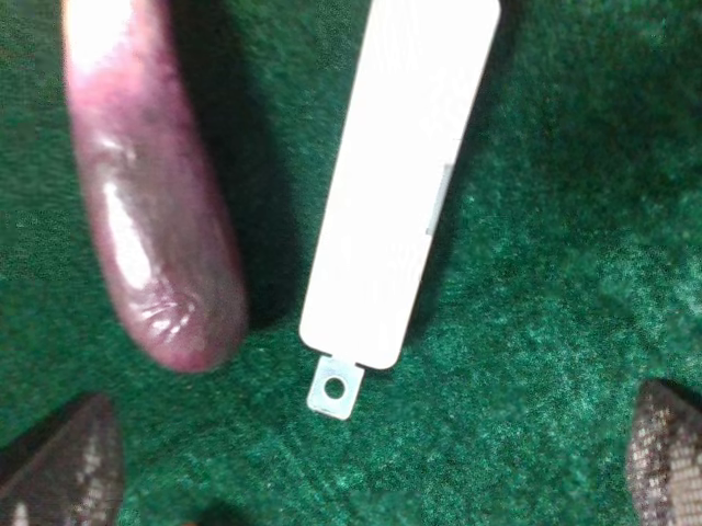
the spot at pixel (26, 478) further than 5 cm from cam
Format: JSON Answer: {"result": true}
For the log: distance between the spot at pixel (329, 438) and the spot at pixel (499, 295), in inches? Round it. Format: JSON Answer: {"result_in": 4}
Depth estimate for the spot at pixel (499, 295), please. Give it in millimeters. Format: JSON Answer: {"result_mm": 227}
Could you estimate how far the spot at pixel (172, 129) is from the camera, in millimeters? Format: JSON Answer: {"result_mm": 207}
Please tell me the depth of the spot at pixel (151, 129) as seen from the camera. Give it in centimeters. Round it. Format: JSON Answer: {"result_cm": 20}
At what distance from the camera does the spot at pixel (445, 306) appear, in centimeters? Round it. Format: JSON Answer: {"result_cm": 23}
